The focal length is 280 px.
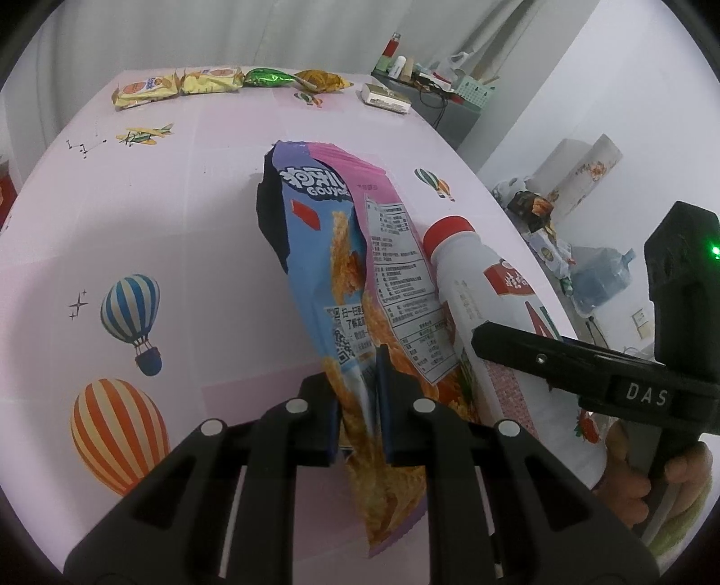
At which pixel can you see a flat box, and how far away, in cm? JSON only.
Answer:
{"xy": [385, 96], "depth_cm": 36.5}

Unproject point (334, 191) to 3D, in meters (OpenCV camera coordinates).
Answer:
(-0.012, -0.042, 0.119)

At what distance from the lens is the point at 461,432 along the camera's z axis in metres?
0.064

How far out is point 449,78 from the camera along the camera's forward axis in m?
0.993

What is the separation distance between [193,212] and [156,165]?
0.078 meters

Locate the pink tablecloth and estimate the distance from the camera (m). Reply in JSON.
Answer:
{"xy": [134, 216], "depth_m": 0.141}

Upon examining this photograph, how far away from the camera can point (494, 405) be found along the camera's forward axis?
11.7cm

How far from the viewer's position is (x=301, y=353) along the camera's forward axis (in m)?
0.142

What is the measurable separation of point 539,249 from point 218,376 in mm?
1606

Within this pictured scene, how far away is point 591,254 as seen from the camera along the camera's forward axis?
1.228m

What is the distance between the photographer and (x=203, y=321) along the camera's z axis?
0.426ft

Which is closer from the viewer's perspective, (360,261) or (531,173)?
(360,261)

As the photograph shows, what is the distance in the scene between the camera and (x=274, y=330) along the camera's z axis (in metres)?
0.143

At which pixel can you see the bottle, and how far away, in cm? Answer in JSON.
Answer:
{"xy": [486, 315], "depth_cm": 13.5}

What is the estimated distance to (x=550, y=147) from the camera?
4.184 feet

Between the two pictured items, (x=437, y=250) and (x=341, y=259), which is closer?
(x=341, y=259)

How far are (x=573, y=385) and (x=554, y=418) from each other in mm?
22

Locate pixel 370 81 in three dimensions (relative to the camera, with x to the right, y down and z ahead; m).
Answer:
(0.019, -0.481, 0.518)

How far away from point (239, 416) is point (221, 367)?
0.027m

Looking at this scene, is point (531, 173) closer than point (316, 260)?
No
